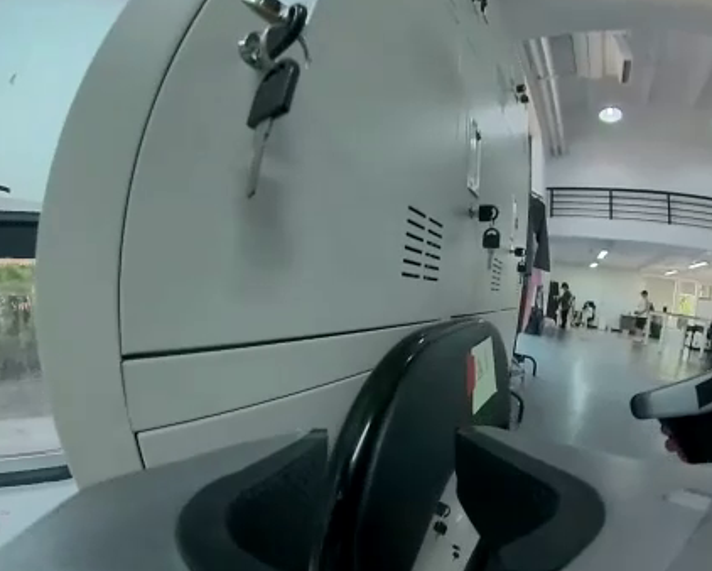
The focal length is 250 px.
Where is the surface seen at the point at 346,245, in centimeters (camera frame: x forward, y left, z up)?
(15.0, 0.6, 2.3)

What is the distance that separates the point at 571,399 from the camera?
4.597 feet

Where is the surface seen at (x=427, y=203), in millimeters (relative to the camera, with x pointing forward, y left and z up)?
(218, -63, 74)

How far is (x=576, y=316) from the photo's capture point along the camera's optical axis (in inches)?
180.17

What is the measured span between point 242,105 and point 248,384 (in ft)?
0.41

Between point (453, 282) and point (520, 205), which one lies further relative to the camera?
point (520, 205)

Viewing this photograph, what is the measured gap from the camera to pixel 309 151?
12.5cm

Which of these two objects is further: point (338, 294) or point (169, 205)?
point (338, 294)

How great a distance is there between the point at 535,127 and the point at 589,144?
5.322 ft

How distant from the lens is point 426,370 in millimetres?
171

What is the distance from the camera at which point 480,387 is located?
24.0cm

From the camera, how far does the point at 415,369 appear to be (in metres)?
0.17

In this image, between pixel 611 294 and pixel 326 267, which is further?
pixel 611 294

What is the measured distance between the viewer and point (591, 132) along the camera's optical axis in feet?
13.40

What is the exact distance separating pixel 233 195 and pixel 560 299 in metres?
6.70

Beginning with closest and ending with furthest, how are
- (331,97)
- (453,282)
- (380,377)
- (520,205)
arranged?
(331,97)
(380,377)
(453,282)
(520,205)

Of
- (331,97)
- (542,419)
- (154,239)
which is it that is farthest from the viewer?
(542,419)

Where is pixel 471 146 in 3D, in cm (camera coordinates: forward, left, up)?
(29.2, -14.6, 18.5)

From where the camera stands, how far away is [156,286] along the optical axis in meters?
0.08

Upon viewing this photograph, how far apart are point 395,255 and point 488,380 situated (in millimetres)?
194

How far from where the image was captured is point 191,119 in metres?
0.08

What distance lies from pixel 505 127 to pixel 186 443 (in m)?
0.65

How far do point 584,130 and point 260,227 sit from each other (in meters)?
7.72
